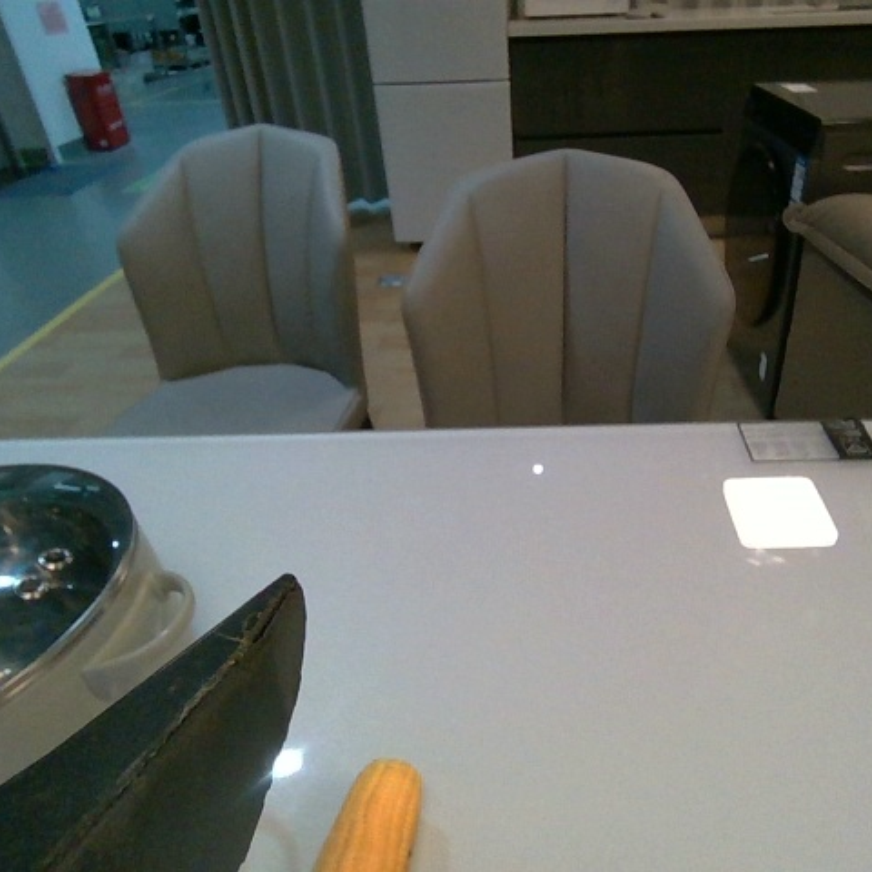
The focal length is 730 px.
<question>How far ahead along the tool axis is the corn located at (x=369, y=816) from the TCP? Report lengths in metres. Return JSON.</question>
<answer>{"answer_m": 0.156}</answer>
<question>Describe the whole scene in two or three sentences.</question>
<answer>A shiny, light-coloured table fills the lower part of the view, with a glass-lidded pot at the left and an orange-yellow cob-shaped item near the bottom edge. Two beige-grey chairs with vertical seams stand on the far side. Behind them are cabinets, a curtain, a dark appliance and a red bin on a blue-green floor.</answer>
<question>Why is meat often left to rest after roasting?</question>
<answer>Resting helps the meat keep its juices when it is cut.</answer>
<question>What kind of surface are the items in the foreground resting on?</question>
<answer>A glossy, pale tabletop</answer>
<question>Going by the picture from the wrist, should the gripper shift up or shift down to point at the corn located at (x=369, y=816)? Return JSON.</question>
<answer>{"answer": "down"}</answer>
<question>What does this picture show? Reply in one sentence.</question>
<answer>A glossy pale table holds a lidded pot and a yellow-orange piece that looks like corn, with two padded chairs behind it and a dark gripper jaw in the foreground.</answer>
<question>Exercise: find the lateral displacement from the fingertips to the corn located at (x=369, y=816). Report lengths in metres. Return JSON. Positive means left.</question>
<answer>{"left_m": 0.100}</answer>
